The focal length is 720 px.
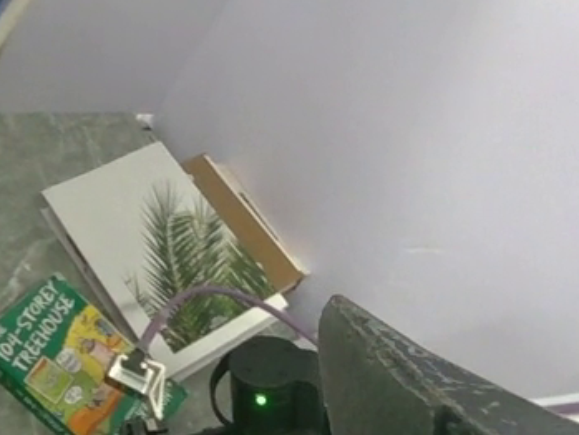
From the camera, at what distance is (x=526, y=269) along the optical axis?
2.879 ft

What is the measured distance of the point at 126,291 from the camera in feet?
2.577

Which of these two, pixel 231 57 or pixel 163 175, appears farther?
pixel 231 57

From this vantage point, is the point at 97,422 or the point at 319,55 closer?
the point at 97,422

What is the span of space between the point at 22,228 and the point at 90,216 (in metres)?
0.083

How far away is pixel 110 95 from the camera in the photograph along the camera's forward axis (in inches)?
42.23

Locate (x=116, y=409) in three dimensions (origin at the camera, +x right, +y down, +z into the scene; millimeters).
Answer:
(-172, 191, 694)

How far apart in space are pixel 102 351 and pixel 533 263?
1.637 ft

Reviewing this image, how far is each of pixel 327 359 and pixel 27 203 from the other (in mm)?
781

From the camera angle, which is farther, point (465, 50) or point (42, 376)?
point (465, 50)

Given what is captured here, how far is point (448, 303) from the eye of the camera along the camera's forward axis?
936mm

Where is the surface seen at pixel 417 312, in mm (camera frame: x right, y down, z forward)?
(159, 123, 963)

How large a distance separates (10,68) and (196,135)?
13.31 inches

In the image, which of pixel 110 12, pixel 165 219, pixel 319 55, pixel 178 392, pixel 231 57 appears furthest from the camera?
pixel 231 57

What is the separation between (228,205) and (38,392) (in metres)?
0.364

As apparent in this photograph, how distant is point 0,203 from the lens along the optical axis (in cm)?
81.9

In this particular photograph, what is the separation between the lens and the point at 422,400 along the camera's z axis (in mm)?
92

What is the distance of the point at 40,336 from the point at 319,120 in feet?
1.632

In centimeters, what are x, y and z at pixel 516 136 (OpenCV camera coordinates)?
(25.3, -9.1, 86.6)

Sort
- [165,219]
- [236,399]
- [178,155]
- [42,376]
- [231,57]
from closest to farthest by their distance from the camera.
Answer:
[236,399], [42,376], [165,219], [231,57], [178,155]

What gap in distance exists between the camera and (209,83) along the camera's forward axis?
1112 millimetres

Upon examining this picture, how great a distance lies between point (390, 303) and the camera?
3.220 feet

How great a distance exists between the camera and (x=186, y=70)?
1140 mm
